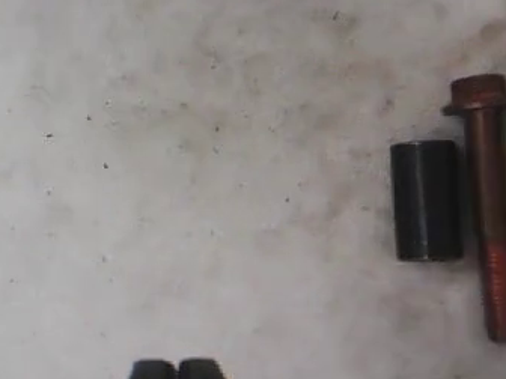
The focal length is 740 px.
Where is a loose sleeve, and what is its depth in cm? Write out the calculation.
Position in the image: (428, 199)
Opposite edges: (424, 140), (428, 260)
Apparent size = √((428 - 424)² + (260 - 140)²) = 120 px
Physical size ≈ 3.4 cm
Depth = focal length · physical size / apparent size = 740 · 3.4 / 120 = 21.0 cm
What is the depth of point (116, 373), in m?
0.254
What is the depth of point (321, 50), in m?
0.234
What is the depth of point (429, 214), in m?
0.206
